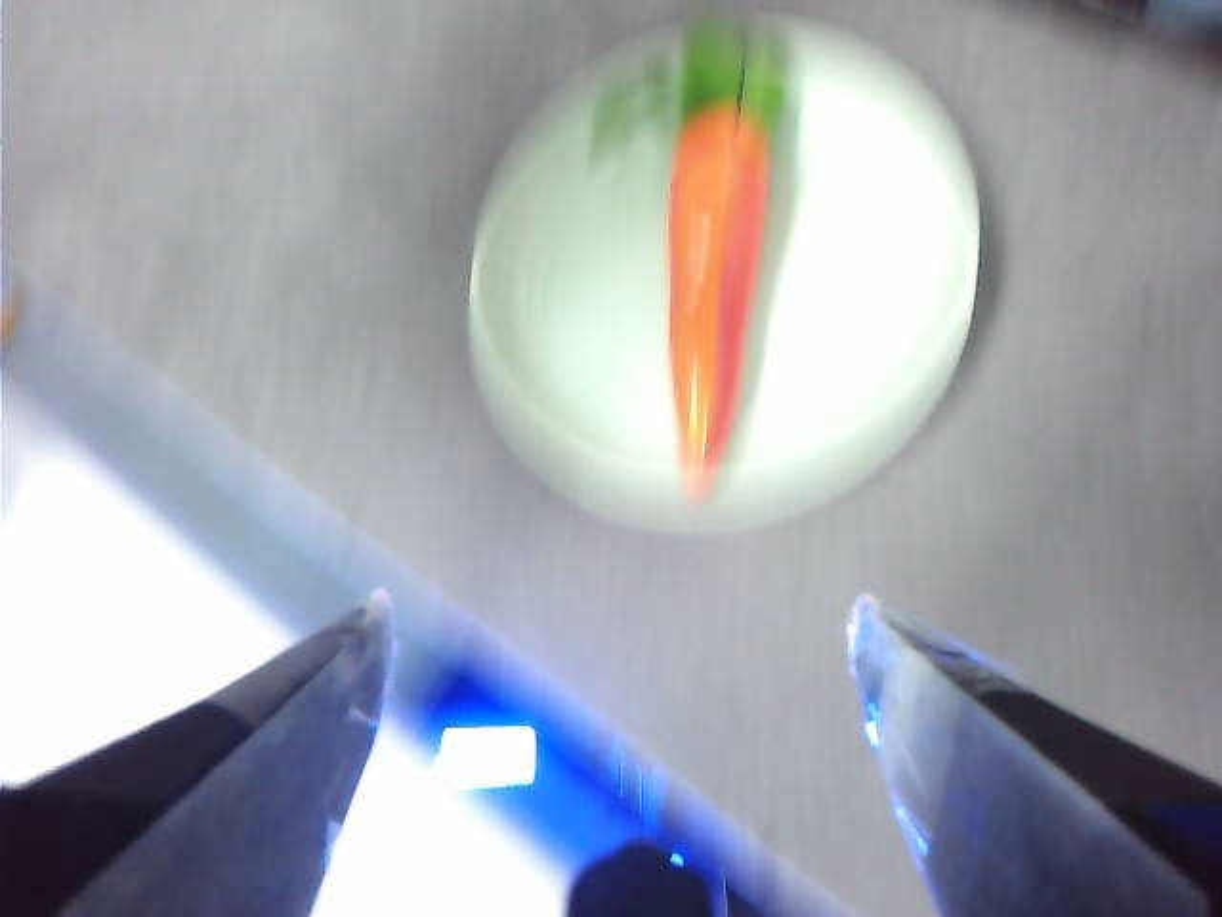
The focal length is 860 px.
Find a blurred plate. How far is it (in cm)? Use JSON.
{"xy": [841, 344], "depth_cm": 33.6}
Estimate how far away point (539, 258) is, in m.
0.383
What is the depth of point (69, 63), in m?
0.486
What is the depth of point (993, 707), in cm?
9.7
